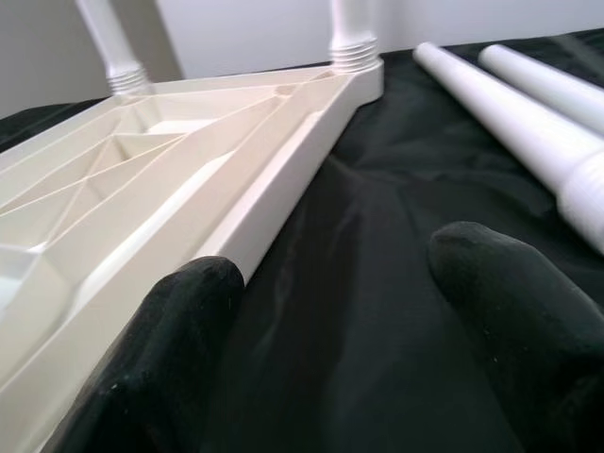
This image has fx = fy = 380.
closer: pixel x=52, y=372 or pixel x=273, y=295	pixel x=52, y=372
sensor-to-pixel x=121, y=242 distance (inches)	9.1
camera-to-pixel x=68, y=200 distance (inches)	9.9
point-to-point distance pixel x=68, y=200–pixel x=121, y=242 (inches)	2.2
camera depth of pixel x=343, y=210 (inches)	8.6
pixel x=465, y=292 or pixel x=297, y=258 in front	pixel x=465, y=292
3D dist pixel x=297, y=258 to pixel x=343, y=210 (inches)	1.7
